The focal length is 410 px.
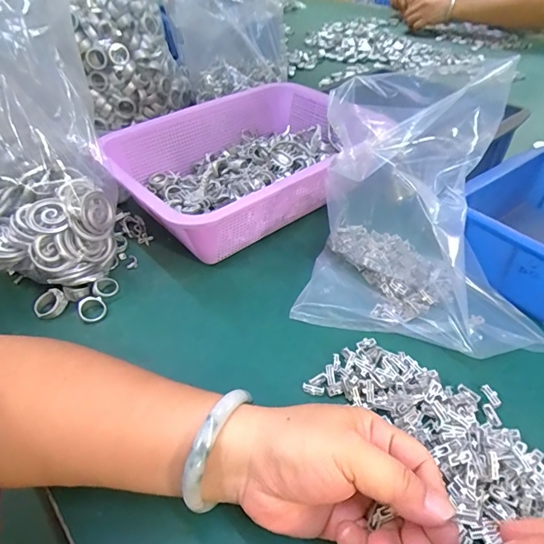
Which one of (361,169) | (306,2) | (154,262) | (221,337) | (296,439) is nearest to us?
(296,439)

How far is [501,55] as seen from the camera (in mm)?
845

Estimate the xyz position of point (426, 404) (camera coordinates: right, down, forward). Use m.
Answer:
(0.110, 0.095, 0.295)

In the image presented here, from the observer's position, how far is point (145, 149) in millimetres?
500

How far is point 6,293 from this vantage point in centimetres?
41.2

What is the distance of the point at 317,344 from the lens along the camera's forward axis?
35.1 cm

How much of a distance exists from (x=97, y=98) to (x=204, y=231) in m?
0.322

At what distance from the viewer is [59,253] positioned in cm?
37.4

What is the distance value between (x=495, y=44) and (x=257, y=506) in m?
1.026

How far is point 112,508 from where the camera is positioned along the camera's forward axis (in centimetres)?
25.7

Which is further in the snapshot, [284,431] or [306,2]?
[306,2]

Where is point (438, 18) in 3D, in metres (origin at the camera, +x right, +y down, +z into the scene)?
(0.376, -0.572, 0.936)

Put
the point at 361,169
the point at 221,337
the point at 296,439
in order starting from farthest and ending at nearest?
the point at 221,337 → the point at 361,169 → the point at 296,439

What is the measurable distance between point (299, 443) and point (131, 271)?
0.282 meters

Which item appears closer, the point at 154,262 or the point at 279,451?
the point at 279,451

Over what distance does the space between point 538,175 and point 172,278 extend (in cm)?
41.0

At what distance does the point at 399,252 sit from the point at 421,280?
0.116 feet

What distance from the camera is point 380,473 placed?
196 mm

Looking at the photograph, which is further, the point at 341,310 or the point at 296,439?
the point at 341,310

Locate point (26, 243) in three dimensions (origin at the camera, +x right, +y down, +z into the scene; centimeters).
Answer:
(-21.9, -2.5, 37.0)

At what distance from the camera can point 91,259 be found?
1.270ft

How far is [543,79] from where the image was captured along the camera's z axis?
2.450ft

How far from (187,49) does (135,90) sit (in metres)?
0.116
